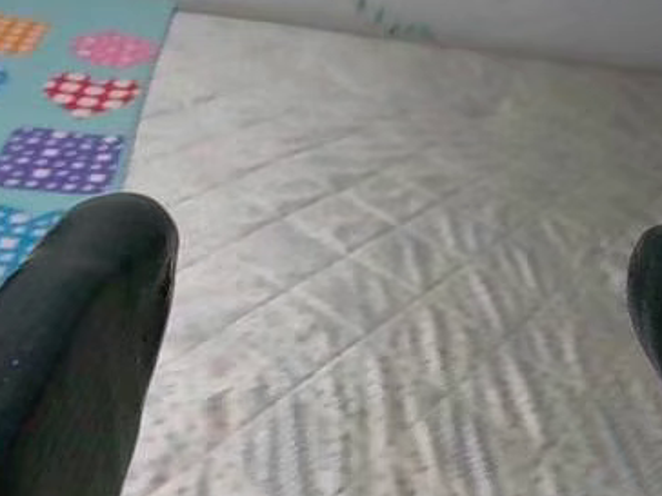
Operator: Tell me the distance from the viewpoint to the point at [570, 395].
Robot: ~27.5 inches
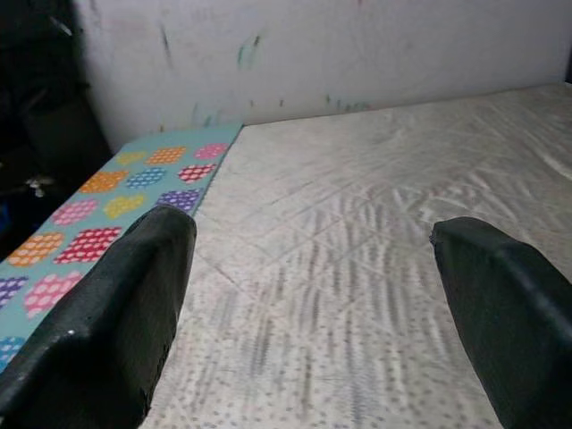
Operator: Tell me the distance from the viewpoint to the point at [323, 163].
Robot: ~42.2 inches
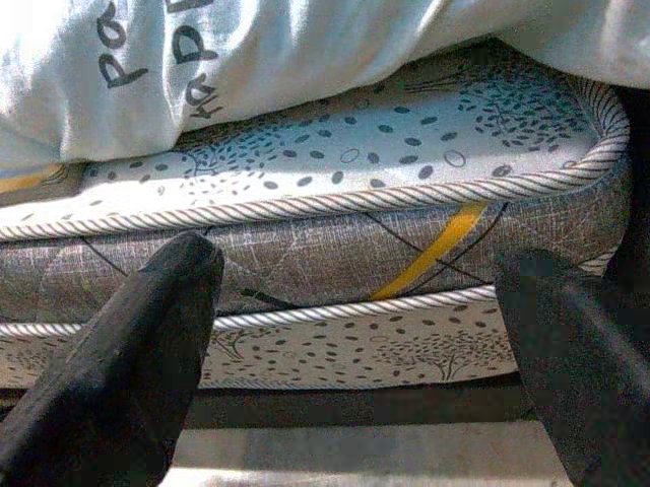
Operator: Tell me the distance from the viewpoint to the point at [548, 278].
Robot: ~3.1 inches
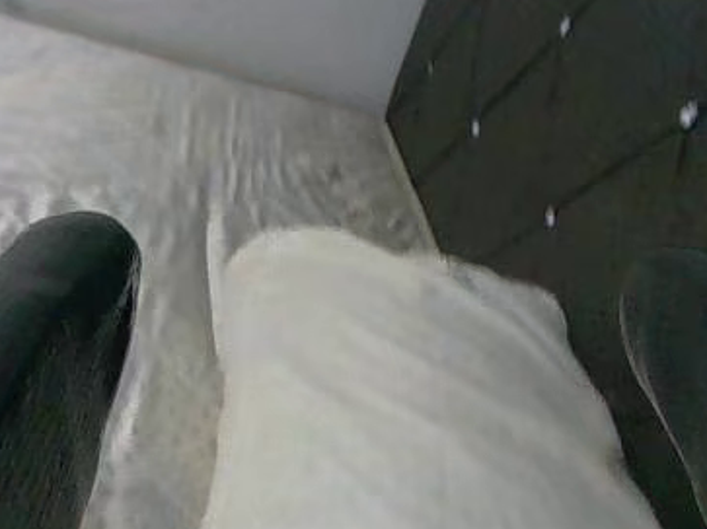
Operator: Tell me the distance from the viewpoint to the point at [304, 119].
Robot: ~51.8 inches
